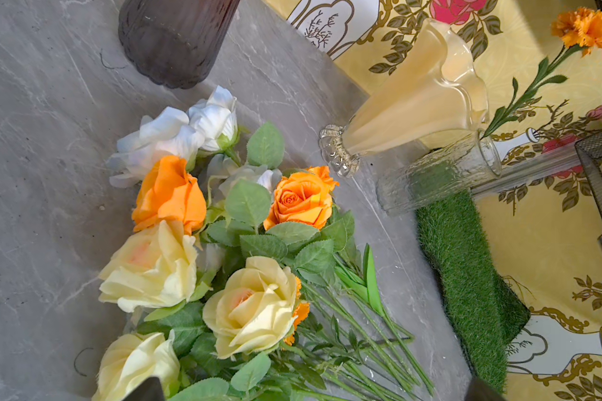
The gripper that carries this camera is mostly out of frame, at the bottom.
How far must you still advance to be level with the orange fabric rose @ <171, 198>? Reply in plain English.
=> Measured along the approach axis, the fingertips are short of the orange fabric rose @ <171, 198> by 17.7 centimeters.
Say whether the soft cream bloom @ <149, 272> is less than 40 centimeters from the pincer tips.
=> yes
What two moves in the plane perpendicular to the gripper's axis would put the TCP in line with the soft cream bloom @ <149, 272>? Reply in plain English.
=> In the tool frame, pointing the fingers straight at the soft cream bloom @ <149, 272> calls for a shift of 11.3 centimeters left and 4.8 centimeters down.
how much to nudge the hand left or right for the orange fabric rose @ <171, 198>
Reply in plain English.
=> Seen from the wrist camera, the orange fabric rose @ <171, 198> is offset from the fingertips by 11.3 centimeters left.
